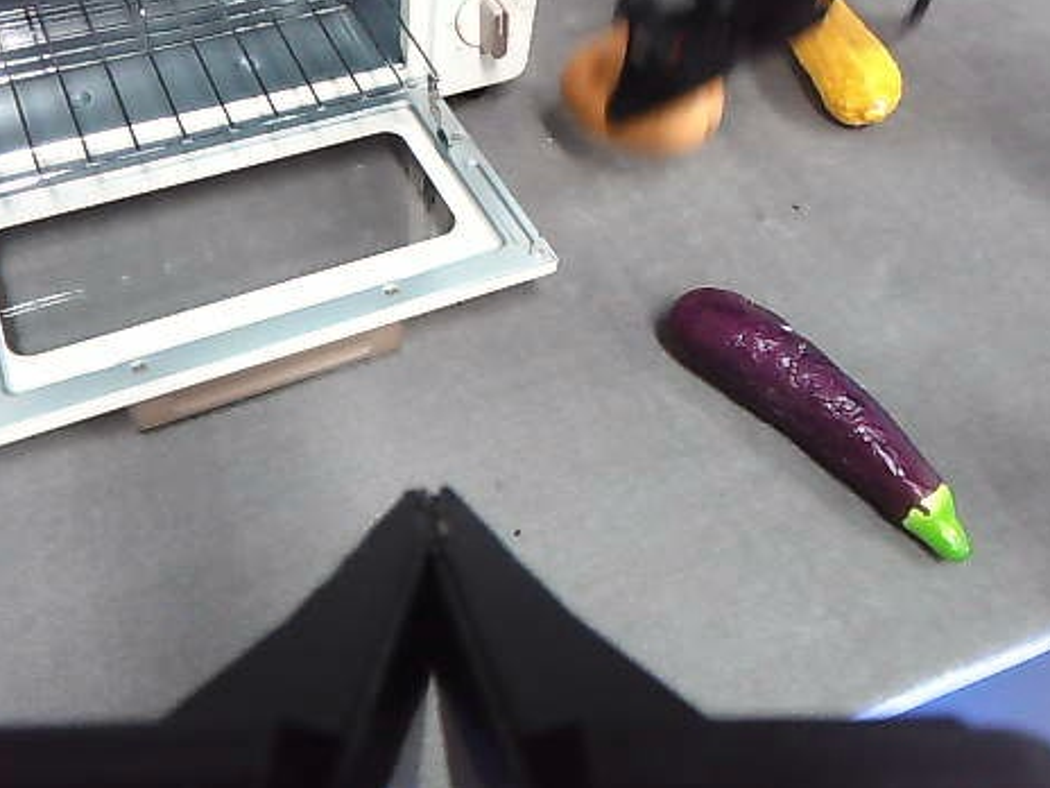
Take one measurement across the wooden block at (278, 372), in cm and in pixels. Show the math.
True size ≈ 13.8 cm
Endpoints: (134, 419), (401, 333)
Size in pixels = √((401 - 134)² + (419 - 333)²) = 281 px
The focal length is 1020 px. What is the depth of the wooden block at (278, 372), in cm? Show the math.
Distance from the camera = focal length · true size / size in pixels = 1020 · 13.8 / 281 = 50.1 cm
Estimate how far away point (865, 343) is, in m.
0.541
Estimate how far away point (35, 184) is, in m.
0.530
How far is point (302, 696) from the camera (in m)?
0.081
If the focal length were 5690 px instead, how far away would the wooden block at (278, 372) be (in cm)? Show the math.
Distance from the camera = focal length · true size / size in pixels = 5690 · 13.8 / 281 = 279.4 cm
